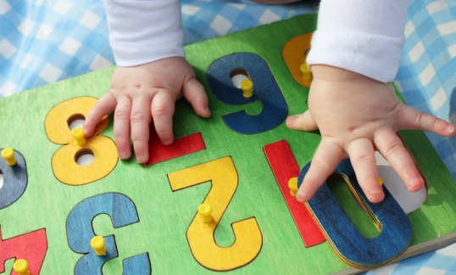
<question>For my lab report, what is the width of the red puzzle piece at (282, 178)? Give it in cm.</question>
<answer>1.7 centimetres.</answer>
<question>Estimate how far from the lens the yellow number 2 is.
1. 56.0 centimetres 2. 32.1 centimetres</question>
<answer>1.</answer>
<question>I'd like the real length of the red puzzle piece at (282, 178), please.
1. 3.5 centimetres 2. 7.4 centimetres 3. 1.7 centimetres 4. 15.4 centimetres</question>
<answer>2.</answer>
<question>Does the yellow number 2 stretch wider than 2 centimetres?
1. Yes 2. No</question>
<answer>1.</answer>
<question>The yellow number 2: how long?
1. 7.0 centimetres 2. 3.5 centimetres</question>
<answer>1.</answer>
